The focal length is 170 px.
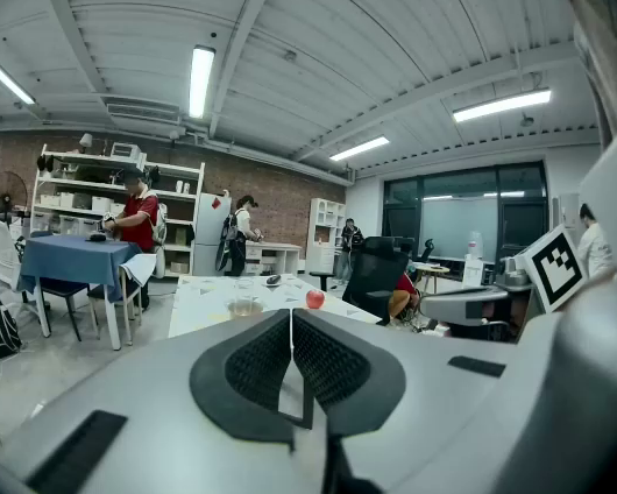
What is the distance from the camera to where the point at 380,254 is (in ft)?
4.96

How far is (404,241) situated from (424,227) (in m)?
0.57

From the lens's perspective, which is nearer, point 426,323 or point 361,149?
point 426,323

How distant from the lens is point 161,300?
179.7cm

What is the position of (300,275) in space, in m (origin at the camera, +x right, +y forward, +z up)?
(-0.174, 4.154, -0.676)

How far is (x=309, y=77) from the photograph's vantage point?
1.55 m

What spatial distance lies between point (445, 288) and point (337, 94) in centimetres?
370.3

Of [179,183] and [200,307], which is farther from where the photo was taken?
[179,183]

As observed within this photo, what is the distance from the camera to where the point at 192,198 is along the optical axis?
2353 millimetres

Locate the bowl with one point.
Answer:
(246,307)

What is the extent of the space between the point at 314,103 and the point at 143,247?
9.346 feet

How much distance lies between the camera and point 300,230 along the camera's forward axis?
4.34 m

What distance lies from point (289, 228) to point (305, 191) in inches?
41.59

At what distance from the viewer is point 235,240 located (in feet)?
7.93

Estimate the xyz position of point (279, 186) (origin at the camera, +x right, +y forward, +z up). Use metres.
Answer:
(-0.651, 3.865, 1.388)

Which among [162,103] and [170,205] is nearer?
[162,103]

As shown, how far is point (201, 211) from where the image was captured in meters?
2.45

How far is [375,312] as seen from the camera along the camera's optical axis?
140.5 centimetres
